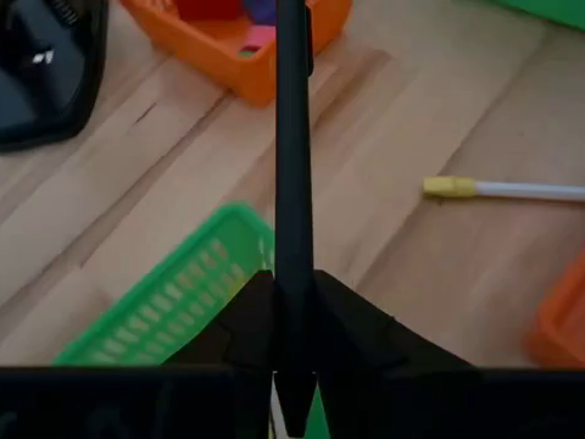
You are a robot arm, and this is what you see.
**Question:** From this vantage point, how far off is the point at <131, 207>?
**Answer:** 239mm

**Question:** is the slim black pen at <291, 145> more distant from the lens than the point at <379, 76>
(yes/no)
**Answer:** no

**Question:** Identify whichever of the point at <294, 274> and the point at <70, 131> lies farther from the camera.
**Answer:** the point at <70, 131>

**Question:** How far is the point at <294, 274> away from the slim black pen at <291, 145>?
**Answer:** 33mm

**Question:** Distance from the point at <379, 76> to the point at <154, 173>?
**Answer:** 160mm

